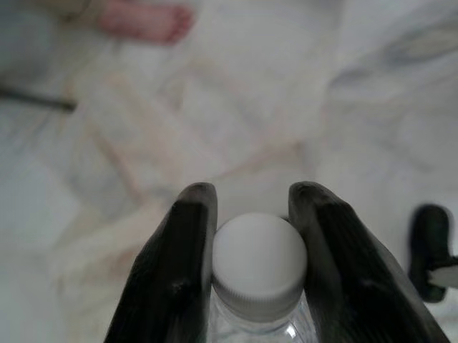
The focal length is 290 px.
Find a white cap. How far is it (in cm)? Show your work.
Position in the image: (260, 253)
Edges: (259, 213), (259, 321)
Apparent span = 321 - 213 = 108 px
Actual span ~ 3.0 cm
Depth = focal length * actual span / apparent span = 290 * 3.0 / 108 = 8.1 cm
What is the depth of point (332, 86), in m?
0.657
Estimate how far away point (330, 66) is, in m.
0.674
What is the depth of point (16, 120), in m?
0.848
